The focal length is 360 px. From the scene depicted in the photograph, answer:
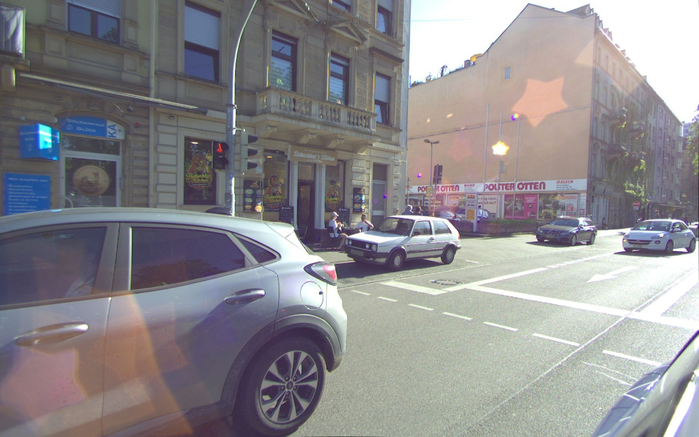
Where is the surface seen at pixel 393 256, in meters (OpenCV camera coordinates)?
(1.27, 1.06, 9.47)

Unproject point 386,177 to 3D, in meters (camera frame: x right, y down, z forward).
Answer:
(1.80, -1.56, 15.71)

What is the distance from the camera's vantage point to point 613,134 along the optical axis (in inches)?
1485

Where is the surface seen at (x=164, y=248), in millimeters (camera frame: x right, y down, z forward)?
(-1093, 201, 2183)

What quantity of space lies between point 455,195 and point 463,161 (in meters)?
4.16

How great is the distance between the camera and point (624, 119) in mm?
37217

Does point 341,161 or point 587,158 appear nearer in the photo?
point 341,161

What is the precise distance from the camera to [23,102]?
7.82m

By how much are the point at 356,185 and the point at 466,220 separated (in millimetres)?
10791

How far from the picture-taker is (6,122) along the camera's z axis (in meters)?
7.66

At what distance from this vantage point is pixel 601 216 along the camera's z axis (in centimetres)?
3653

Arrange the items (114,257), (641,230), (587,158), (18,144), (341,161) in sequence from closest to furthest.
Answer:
1. (114,257)
2. (18,144)
3. (341,161)
4. (641,230)
5. (587,158)

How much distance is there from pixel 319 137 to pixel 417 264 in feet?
18.4

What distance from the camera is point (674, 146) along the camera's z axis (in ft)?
194

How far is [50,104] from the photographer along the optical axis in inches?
320

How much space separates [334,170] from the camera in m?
15.9

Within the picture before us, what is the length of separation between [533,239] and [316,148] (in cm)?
1434

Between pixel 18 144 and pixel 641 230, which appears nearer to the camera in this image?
pixel 18 144

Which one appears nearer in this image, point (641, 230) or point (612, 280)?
point (612, 280)

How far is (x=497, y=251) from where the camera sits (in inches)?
578

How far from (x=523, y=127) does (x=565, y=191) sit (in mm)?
9064

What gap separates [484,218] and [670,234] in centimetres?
904

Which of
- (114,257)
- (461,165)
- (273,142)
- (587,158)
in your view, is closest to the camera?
(114,257)
